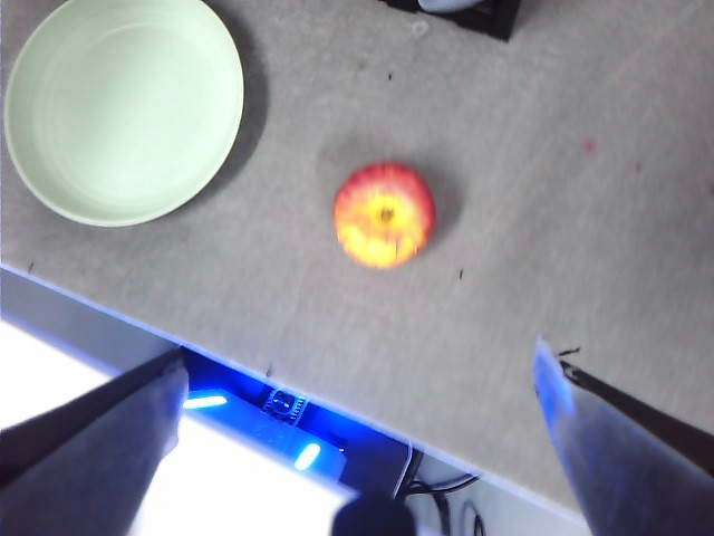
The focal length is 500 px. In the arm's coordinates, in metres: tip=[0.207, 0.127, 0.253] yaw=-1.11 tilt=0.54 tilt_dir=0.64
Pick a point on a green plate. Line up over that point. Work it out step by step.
Green plate: at (125, 95)
Spot straight below the gripper: (398, 353)
Error right in the picture ≈ -0.226 m
Error up in the picture ≈ 0.208 m
Picture right, in the arm's axes = (cos(yaw), sin(yaw)) = (cos(-1.11), sin(-1.11)) = (0.445, -0.896)
Picture up, in the arm's axes = (-sin(yaw), cos(yaw)) = (0.896, 0.445)
Move = error right · picture right + error up · picture up = -0.226 · (0.445, -0.896) + 0.208 · (0.896, 0.445) = (0.086, 0.295) m
New position = tip + move = (0.207, 0.127) + (0.086, 0.295) = (0.293, 0.422) m
Length of the move = √(0.086² + 0.295²) = 0.307 m
Lined up before moving (within 0.02 m)? 0.307 ≥ 0.02, so no
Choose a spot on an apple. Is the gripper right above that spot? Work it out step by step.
Apple: at (385, 209)
Spot straight below the gripper: (398, 353)
Error right in the picture ≈ -0.007 m
Error up in the picture ≈ 0.093 m
Picture right, in the arm's axes = (cos(yaw), sin(yaw)) = (cos(-1.11), sin(-1.11)) = (0.445, -0.896)
Picture up, in the arm's axes = (-sin(yaw), cos(yaw)) = (0.896, 0.445)
Move = error right · picture right + error up · picture up = -0.007 · (0.445, -0.896) + 0.093 · (0.896, 0.445) = (0.080, 0.048) m
New position = tip + move = (0.207, 0.127) + (0.080, 0.048) = (0.287, 0.175) m
Length of the move = √(0.080² + 0.048²) = 0.093 m
Lined up (within 0.02 m)? 0.093 ≥ 0.02, so no
